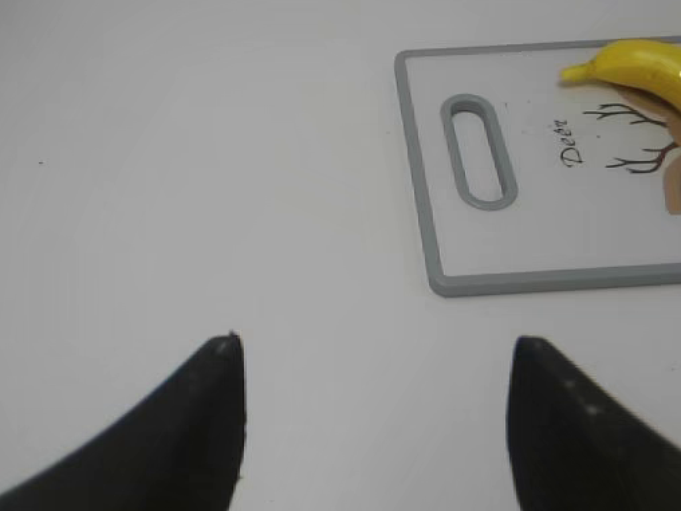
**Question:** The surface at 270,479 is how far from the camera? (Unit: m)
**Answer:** approx. 0.333 m

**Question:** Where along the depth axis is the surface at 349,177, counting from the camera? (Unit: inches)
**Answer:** approx. 17.6 in

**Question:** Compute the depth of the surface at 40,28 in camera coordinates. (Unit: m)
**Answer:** approx. 0.559 m

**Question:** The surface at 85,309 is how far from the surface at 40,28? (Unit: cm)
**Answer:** approx. 29.7 cm

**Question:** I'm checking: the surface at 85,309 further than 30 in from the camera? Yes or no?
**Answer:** no

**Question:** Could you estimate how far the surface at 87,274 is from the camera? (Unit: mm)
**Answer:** approx. 408 mm

